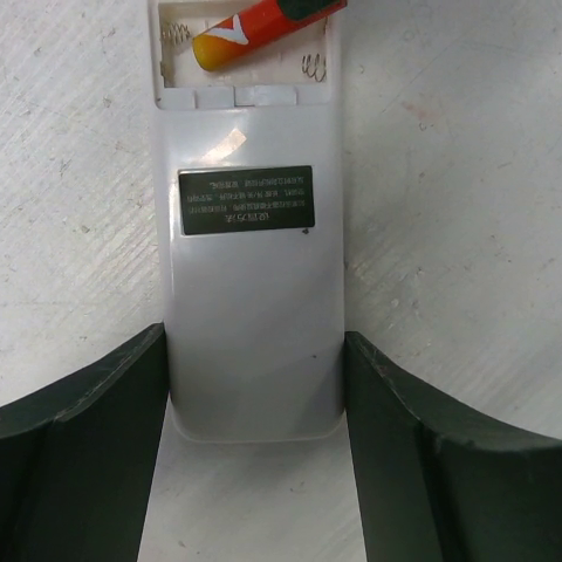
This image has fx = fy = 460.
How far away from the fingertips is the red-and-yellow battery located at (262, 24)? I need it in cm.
9.1 cm.
